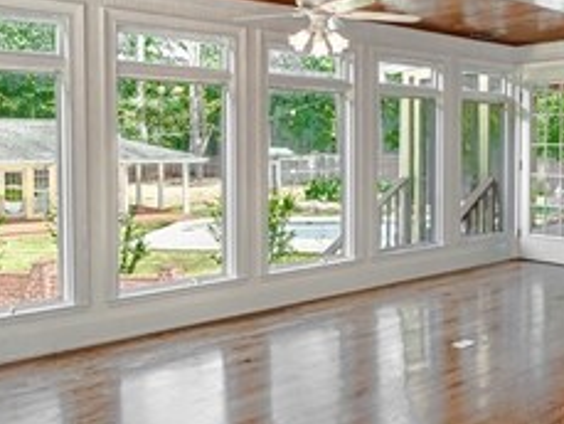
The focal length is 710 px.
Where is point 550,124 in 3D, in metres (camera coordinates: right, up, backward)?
(3.08, 1.00, -7.72)

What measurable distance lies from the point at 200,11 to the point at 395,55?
2223mm

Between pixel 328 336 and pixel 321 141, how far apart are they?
2.07 meters

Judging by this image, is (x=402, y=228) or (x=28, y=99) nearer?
(x=28, y=99)

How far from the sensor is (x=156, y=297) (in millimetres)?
5489

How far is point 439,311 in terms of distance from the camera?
19.0 feet

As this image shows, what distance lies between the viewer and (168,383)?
4.31 m

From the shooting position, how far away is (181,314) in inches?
220

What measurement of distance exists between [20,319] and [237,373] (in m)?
1.52

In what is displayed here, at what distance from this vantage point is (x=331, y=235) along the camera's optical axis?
6726mm

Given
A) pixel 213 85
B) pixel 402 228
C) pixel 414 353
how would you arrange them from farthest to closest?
pixel 402 228 > pixel 213 85 > pixel 414 353

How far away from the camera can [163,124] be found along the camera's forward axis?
18.3 feet

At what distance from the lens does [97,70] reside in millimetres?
5087

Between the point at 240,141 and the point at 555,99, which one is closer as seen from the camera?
the point at 240,141

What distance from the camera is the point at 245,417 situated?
12.2 ft

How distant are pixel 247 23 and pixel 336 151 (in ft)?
5.05

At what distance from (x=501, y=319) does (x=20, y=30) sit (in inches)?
159

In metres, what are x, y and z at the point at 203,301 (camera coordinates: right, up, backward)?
(-0.58, -0.68, -5.71)

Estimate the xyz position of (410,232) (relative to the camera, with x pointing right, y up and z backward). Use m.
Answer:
(1.37, -0.21, -7.35)

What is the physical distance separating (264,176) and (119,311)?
158 centimetres

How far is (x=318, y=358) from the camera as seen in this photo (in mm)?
4667

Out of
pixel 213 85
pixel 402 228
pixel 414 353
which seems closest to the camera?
pixel 414 353

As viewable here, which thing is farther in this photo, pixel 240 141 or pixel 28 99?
pixel 240 141
